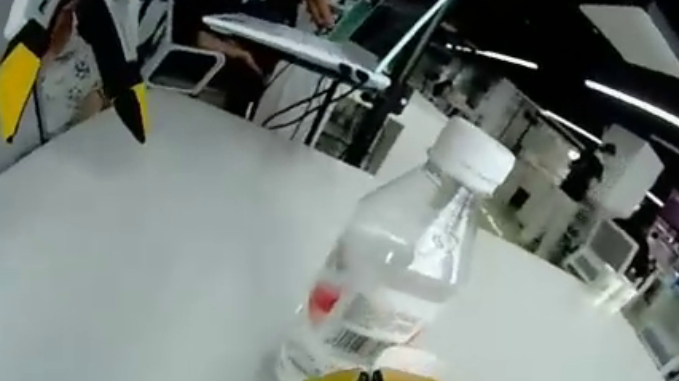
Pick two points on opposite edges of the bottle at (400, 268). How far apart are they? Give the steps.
Actual size ≈ 5.6 cm
Opposite edges: (341, 234), (450, 298)
Size in the image = √((450 - 341)² + (298 - 234)²) = 126 px
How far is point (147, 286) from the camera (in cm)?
18.7
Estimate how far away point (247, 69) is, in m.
1.453
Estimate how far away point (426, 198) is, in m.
0.132
